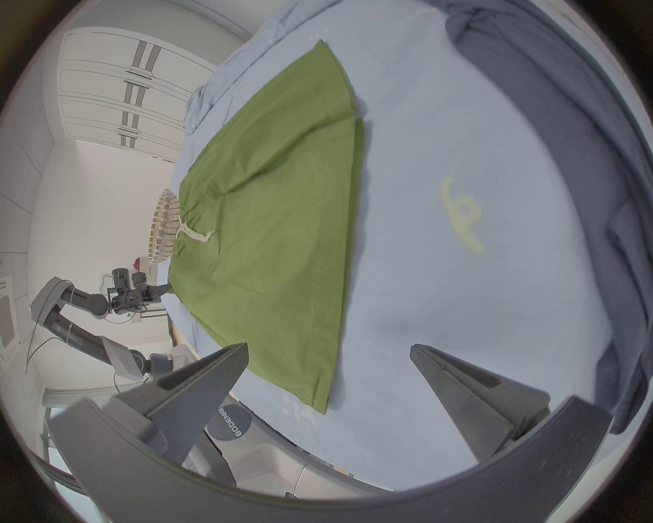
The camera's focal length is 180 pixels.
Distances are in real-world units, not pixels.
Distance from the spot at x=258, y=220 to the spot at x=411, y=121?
18.5 centimeters
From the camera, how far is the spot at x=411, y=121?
10.7 centimeters
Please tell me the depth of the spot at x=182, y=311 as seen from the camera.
40.4 centimeters
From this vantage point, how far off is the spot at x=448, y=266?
9.2 centimeters
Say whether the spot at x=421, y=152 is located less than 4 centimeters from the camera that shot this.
no
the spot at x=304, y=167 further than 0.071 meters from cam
yes
